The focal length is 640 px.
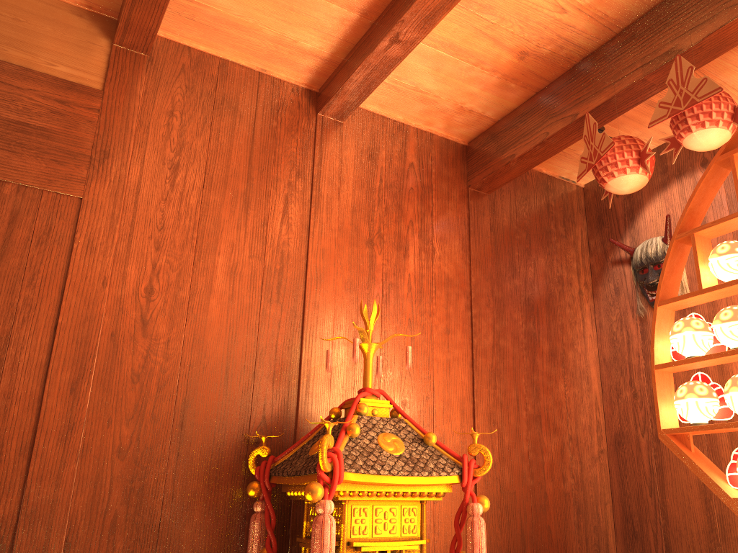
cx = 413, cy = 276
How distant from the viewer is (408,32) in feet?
7.36

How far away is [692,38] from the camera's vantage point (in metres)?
2.12

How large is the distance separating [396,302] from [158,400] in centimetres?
101

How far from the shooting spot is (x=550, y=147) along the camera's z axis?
108 inches

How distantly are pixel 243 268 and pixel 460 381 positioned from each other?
1.04 m

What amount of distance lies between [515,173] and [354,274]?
0.92m

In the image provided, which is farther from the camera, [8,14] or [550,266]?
[550,266]

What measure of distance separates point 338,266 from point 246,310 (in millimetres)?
436

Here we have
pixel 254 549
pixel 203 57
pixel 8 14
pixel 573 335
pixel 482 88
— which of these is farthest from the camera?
pixel 573 335

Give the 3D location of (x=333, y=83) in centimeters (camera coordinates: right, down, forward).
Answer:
(-33, -79, 262)

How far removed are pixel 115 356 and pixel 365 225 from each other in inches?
43.8

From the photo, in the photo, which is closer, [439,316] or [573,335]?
[439,316]

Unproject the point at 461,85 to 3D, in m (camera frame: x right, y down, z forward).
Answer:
(0.21, -0.82, 2.73)

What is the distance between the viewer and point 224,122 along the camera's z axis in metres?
2.48

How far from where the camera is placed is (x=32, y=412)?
1872 millimetres

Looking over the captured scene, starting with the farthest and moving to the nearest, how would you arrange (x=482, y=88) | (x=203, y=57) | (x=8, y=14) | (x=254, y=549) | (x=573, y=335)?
(x=573, y=335) → (x=482, y=88) → (x=203, y=57) → (x=8, y=14) → (x=254, y=549)

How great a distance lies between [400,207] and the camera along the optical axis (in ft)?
9.30

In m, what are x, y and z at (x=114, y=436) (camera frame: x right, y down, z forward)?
(-0.92, 0.50, 1.97)

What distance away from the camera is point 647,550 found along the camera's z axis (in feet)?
9.27

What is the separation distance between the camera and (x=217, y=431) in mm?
2142

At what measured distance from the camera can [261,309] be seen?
235cm

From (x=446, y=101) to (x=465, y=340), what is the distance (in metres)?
1.07

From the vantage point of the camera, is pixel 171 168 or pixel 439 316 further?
pixel 439 316
